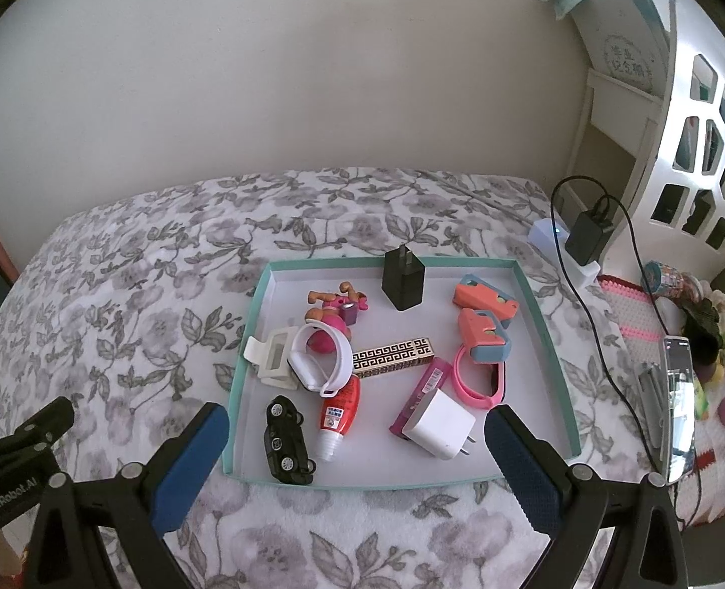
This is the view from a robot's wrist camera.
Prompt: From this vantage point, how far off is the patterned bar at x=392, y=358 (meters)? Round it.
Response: Estimated at 0.27 meters.

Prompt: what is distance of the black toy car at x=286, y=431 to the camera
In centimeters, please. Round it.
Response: 21 centimeters, roughly.

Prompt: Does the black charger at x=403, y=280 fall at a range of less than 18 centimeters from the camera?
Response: no

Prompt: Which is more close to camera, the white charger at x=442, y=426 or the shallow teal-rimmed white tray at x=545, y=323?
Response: Pretty sure it's the white charger.

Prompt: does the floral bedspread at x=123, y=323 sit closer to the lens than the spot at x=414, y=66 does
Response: yes

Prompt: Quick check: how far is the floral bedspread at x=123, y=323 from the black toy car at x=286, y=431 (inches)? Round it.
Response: Somewhere around 12 inches.

